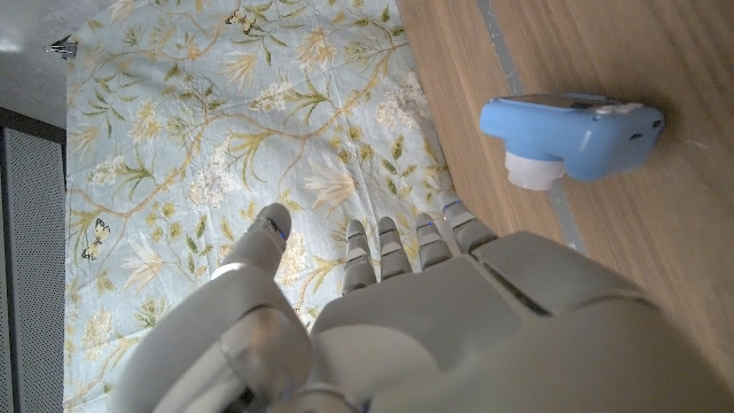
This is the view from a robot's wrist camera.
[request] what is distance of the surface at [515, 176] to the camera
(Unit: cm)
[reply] 16.7 cm, roughly.
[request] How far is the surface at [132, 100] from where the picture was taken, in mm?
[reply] The depth is 616 mm.
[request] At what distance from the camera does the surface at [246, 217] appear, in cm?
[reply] Roughly 50.1 cm.
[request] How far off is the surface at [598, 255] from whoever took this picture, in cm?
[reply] It's about 19.5 cm away.
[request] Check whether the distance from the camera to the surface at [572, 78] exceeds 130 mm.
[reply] yes
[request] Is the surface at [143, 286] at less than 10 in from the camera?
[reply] no
